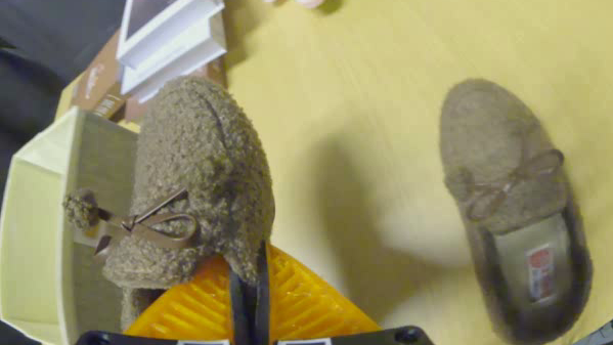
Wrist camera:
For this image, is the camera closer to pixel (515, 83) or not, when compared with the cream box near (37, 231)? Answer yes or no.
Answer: Yes.
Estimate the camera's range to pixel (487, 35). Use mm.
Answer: 284 millimetres.
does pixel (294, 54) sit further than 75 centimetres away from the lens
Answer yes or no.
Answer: No.
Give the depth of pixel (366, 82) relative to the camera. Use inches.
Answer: 13.2 inches.
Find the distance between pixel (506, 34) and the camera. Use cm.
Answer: 27.5 centimetres.
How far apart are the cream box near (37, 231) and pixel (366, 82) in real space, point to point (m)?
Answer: 0.458 metres.
